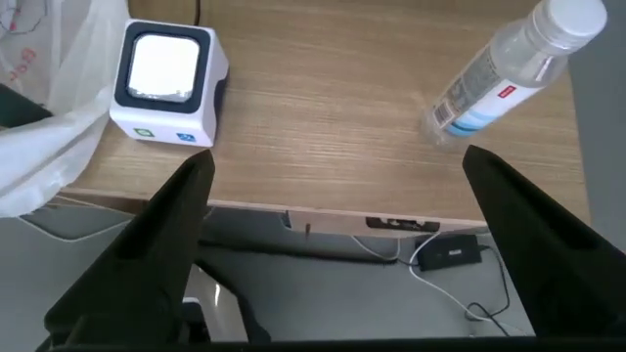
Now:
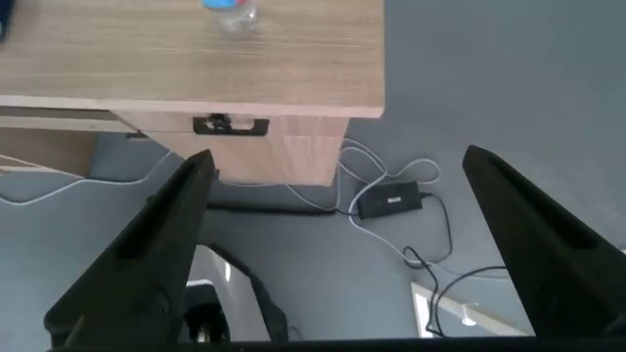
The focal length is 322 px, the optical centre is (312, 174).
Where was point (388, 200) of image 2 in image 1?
[449, 253]
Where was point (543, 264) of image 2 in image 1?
on the gripper
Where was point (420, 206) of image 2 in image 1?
[479, 259]
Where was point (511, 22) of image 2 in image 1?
hidden
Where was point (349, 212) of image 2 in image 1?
[410, 263]
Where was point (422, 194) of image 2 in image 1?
[480, 246]
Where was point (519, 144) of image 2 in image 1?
hidden
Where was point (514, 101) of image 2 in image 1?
hidden
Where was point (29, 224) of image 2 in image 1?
[80, 265]
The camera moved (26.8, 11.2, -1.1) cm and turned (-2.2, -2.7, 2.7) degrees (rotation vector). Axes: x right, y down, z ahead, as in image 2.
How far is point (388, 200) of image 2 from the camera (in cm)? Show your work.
Match in image 1: (449, 253)
Lens distortion: small
Without the rotation = (449, 253) rotated by (2.2, 2.7, -2.7) degrees = (469, 235)
Parallax in x = 469 − 388 = 81 px
Pixels from centre = 469 − 312 = 157 px
Depth = (focal length × move right − pixels from centre × move ahead) ÷ parallax = (322 × 26.8 − 157 × (-1.1)) ÷ 81 = (8629.6 − (-172.7)) ÷ 81 = 8802.3 ÷ 81 = 108.7 cm
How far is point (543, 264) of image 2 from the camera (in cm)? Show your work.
Match in image 1: it moves with the camera, so can't triangulate
Depth ≈ 7.9 cm
